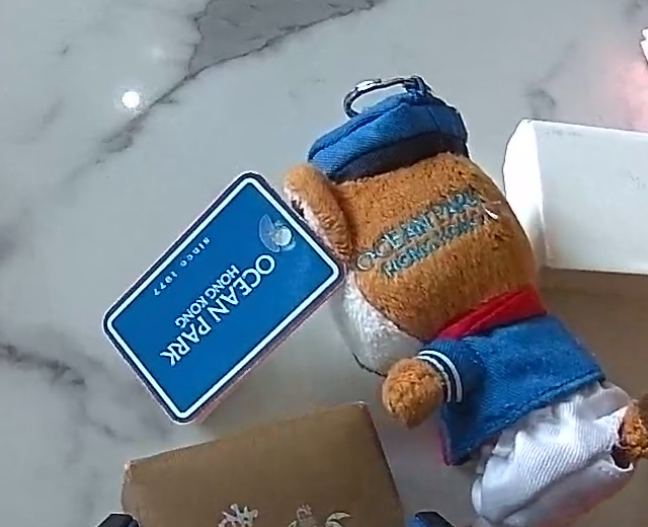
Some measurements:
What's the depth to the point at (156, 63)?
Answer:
0.263 meters
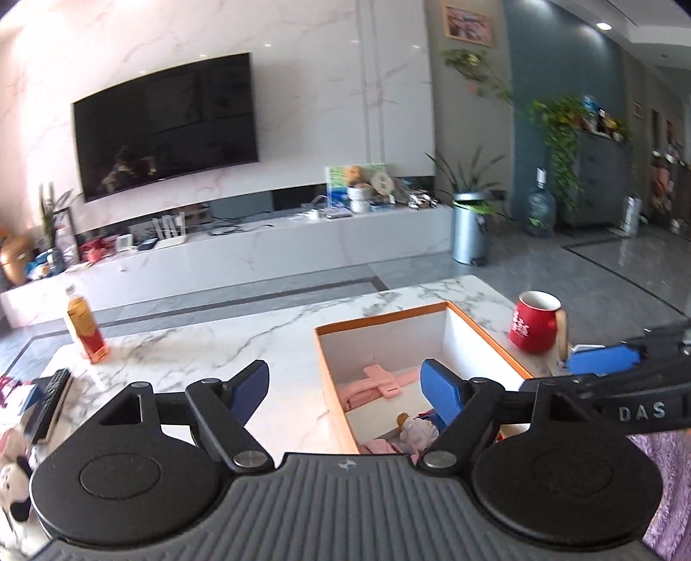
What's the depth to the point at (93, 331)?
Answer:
0.550 meters
